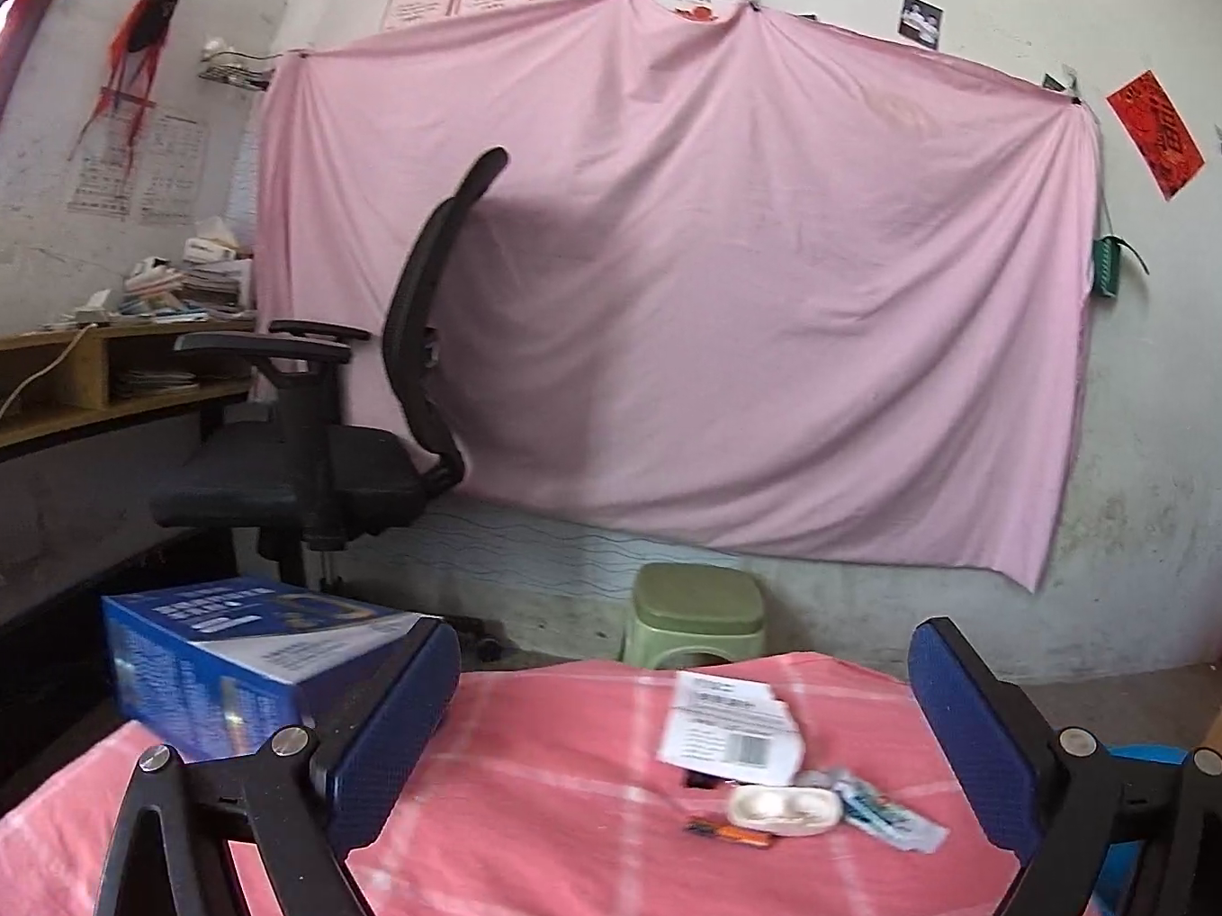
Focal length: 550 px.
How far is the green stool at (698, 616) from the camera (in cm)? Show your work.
Physical size ~ 21.9 cm
Edge pixels: (628, 616), (763, 616)
Size in pixels = 763 - 628 = 135 px
Depth = focal length * physical size / size in pixels = 550 * 21.9 / 135 = 89.2 cm
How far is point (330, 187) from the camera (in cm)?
88.4
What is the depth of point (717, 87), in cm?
86.7
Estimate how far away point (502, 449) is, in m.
1.013
